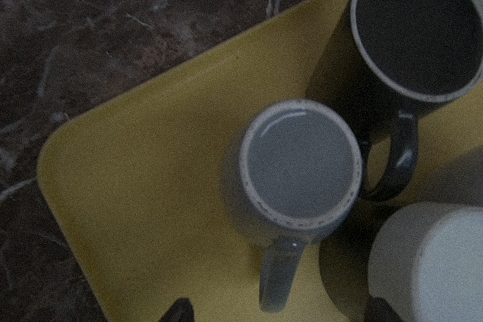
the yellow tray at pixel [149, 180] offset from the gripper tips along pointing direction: 4 inches
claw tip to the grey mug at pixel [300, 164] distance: 2 inches
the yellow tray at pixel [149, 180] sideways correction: left by 4 inches
